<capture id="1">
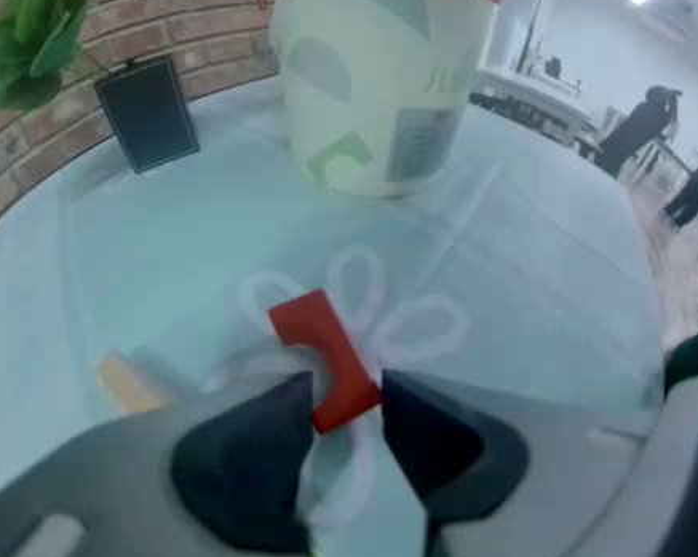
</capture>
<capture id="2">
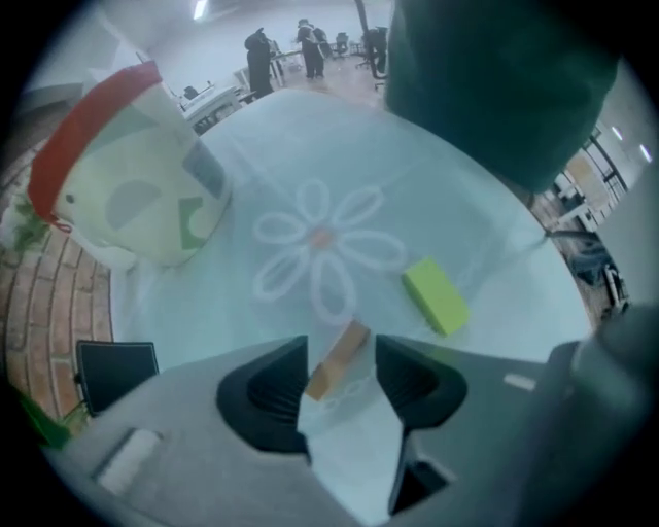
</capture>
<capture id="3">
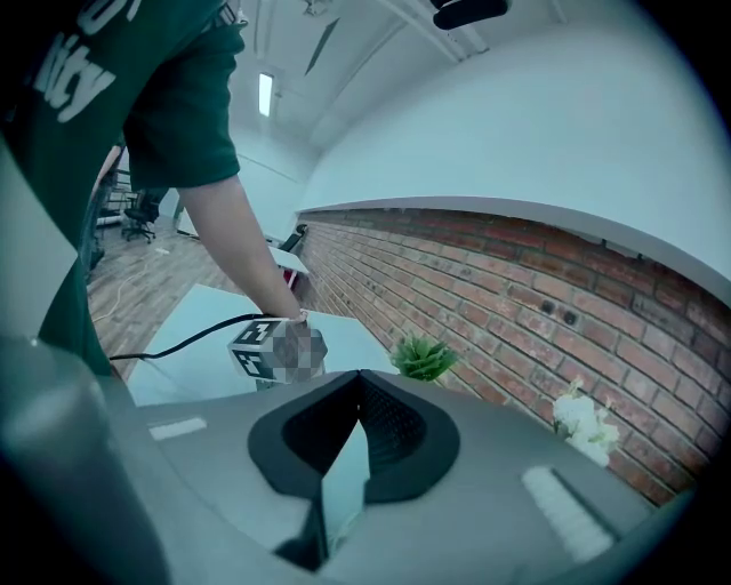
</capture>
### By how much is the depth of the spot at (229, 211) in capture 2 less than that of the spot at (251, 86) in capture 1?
235mm.

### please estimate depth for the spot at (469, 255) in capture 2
Approximately 132mm.

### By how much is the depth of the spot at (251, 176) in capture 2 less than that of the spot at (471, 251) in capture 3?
387mm.

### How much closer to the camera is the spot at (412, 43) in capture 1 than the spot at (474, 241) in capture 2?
28mm.

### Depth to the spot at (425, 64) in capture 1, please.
Approximately 120mm.

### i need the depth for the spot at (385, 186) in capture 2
Approximately 167mm.

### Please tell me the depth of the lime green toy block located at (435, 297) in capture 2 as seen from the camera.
Approximately 112mm.

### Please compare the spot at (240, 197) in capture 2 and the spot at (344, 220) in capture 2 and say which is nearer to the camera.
The spot at (344, 220) in capture 2.

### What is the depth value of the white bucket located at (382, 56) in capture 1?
Approximately 116mm.

